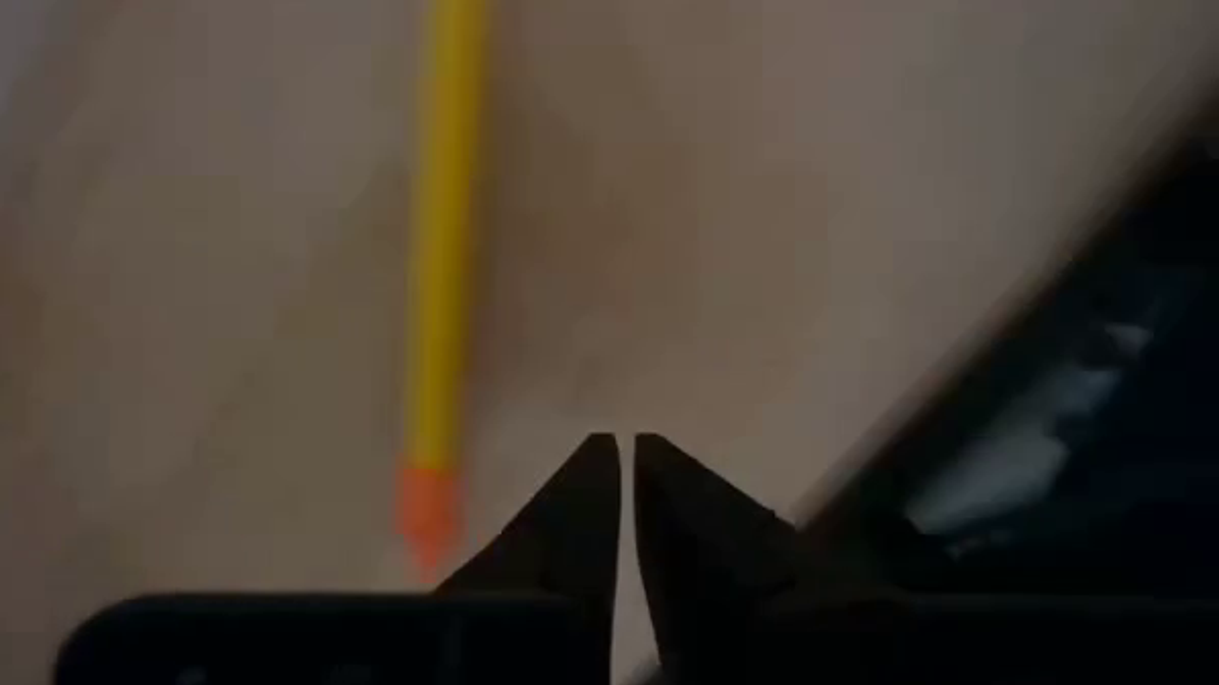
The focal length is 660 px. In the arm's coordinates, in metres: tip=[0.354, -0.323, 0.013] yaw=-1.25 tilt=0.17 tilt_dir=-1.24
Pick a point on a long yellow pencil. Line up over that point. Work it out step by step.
Long yellow pencil: at (455, 70)
Spot straight below the gripper: (605, 414)
Error right in the image ~ -0.025 m
Error up in the image ~ 0.062 m
Image right, in the arm's axes = (cos(yaw), sin(yaw)) = (cos(-1.25), sin(-1.25)) = (0.315, -0.949)
Image up, in the arm's axes = (-sin(yaw), cos(yaw)) = (0.949, 0.315)
Move = error right * image right + error up * image up = -0.025 * (0.315, -0.949) + 0.062 * (0.949, 0.315) = (0.051, 0.043) m
Target = tip + move = (0.354, -0.323) + (0.051, 0.043) = (0.405, -0.280) m
Length of the move = sqrt(0.051**2 + 0.043**2) = 0.067 m
Lined up already (within 0.02 m)? 0.067 >= 0.02, so no
